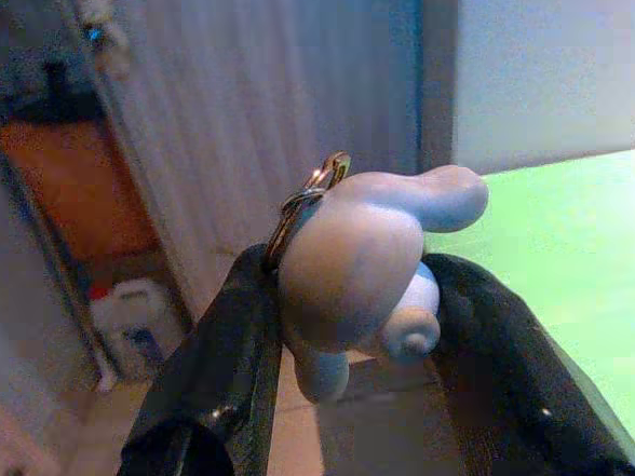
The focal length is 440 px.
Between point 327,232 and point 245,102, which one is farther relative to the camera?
point 245,102

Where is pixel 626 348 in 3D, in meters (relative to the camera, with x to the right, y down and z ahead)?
(0.273, 0.097, 0.384)

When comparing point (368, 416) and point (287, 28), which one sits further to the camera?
point (368, 416)

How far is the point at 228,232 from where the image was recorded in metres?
0.870

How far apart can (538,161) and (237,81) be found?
1.643 ft

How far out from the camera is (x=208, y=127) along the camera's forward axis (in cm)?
76.4

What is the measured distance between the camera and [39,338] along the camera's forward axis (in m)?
0.910

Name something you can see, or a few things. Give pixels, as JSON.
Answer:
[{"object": "metal split ring", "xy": [312, 198]}]

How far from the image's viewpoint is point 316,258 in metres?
0.076

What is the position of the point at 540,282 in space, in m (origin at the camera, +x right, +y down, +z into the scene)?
(0.238, 0.047, 0.466)

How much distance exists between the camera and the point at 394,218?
3.02 inches

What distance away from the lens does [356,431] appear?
0.886 metres

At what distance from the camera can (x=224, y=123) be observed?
762 mm

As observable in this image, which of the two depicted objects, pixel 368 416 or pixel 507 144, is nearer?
pixel 507 144

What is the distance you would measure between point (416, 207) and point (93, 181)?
91.5 centimetres

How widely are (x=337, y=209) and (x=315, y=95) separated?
2.328 feet

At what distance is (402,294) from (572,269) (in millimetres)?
477

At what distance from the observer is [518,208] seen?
584 millimetres
